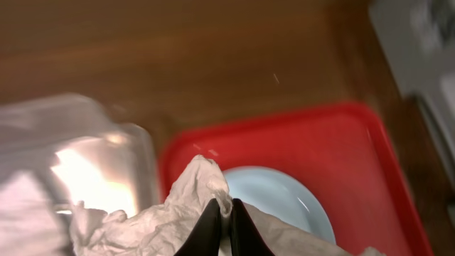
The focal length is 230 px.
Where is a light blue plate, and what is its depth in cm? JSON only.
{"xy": [264, 188], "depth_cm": 27.7}
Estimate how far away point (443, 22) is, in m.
0.257
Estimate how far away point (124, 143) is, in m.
0.288
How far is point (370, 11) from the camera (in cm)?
34.6
